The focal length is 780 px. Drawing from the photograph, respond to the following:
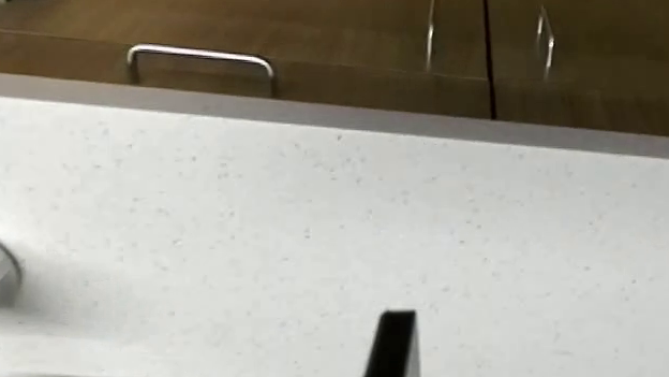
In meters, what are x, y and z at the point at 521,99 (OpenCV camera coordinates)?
(0.151, -0.073, 0.626)

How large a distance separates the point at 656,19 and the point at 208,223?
0.601m

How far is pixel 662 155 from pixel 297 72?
30.6 centimetres

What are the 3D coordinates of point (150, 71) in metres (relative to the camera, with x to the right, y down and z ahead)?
(-0.130, -0.084, 0.616)

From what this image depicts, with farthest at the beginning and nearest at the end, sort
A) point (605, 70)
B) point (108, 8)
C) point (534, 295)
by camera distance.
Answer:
point (108, 8)
point (605, 70)
point (534, 295)

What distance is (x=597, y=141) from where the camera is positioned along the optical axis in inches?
18.91

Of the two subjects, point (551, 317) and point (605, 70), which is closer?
point (551, 317)

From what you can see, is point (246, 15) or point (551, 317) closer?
point (551, 317)

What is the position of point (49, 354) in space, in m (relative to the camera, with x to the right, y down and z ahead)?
(-0.201, 0.121, 0.604)

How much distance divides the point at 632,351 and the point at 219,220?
0.988 feet

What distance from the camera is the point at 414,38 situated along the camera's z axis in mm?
759

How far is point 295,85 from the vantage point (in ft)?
2.062

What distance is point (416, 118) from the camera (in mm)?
501

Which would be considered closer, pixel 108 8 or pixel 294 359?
pixel 294 359

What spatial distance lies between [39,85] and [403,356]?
17.46 inches

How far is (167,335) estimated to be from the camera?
581 millimetres

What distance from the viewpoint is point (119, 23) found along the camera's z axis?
2.451 feet

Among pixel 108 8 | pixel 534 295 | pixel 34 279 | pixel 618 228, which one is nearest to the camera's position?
pixel 618 228

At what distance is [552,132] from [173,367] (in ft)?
1.058

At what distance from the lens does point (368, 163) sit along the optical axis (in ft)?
1.621

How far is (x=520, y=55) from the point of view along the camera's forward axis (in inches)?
28.61

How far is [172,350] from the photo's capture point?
588 millimetres

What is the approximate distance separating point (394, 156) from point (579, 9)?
0.501m
